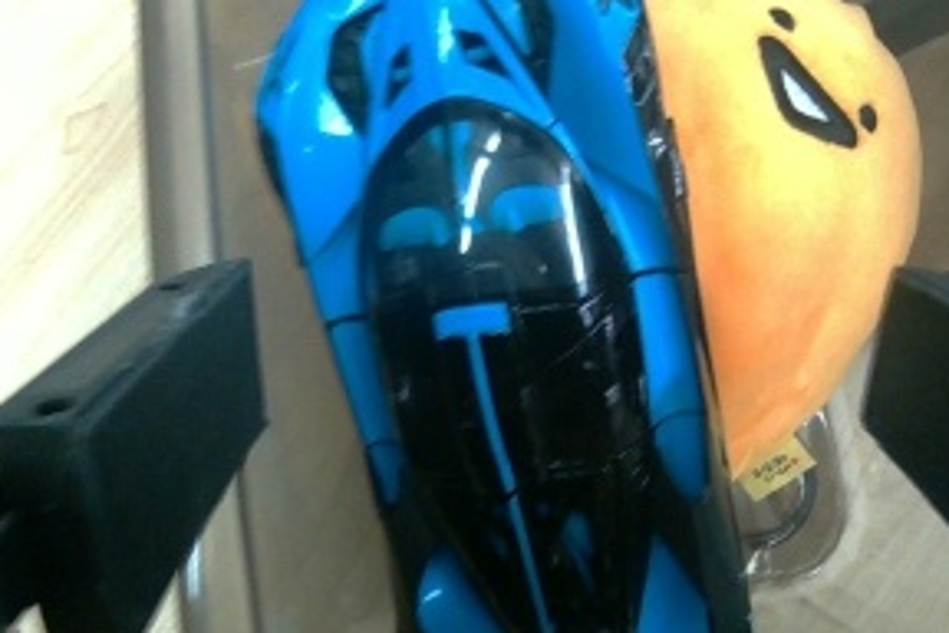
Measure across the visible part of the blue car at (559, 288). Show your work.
Physical span ≈ 4.9 cm
Edge pixels: (328, 324), (690, 269)
Span in pixels = √((690 − 328)² + (324 − 269)²) = 366 px
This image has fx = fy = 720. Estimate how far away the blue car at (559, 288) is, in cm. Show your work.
Depth = focal length × physical span ÷ span in pixels = 720 × 4.9 ÷ 366 = 9.6 cm
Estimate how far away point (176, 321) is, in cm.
8.1
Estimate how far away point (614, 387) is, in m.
0.091
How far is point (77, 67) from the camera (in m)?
0.250
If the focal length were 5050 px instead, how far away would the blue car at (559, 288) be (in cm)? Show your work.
Depth = focal length × physical span ÷ span in pixels = 5050 × 4.9 ÷ 366 = 67.6 cm
